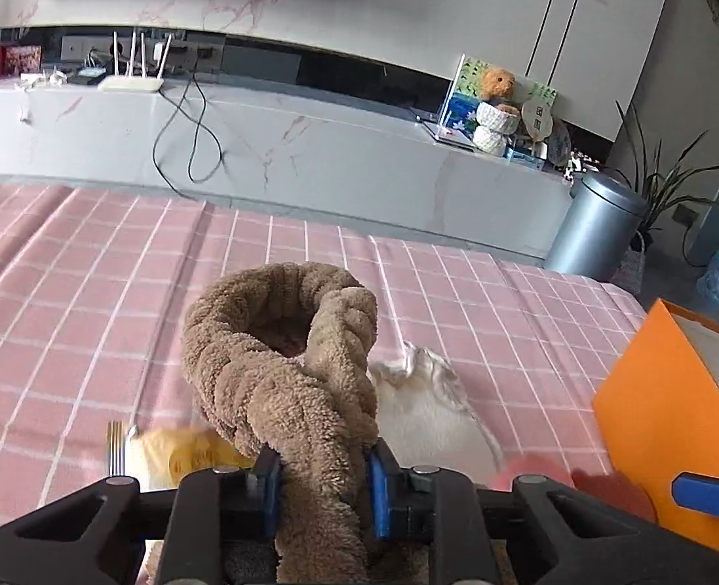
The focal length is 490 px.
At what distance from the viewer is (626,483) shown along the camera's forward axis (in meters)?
0.284

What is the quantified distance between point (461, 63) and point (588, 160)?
1.977 feet

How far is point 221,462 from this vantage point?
22.7 centimetres

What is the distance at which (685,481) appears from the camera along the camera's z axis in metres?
0.185

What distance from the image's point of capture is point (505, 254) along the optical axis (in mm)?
1690

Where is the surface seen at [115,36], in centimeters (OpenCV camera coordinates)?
(-79.3, -88.0, 133.1)

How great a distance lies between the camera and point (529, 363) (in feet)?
1.413

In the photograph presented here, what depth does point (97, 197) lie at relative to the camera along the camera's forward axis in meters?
0.483

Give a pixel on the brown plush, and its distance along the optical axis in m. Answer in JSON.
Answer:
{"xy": [286, 368], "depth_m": 0.147}

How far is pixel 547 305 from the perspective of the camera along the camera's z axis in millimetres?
536

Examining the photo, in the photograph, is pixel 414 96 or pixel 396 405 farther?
pixel 414 96

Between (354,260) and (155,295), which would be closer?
(155,295)

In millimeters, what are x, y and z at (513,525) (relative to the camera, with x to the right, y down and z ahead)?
(32, 46, 88)

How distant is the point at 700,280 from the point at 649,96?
1.041m

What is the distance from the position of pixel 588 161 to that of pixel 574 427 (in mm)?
1611

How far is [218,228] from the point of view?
48.5 centimetres

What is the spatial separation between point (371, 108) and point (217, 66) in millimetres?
545

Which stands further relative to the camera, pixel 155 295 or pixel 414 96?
pixel 414 96
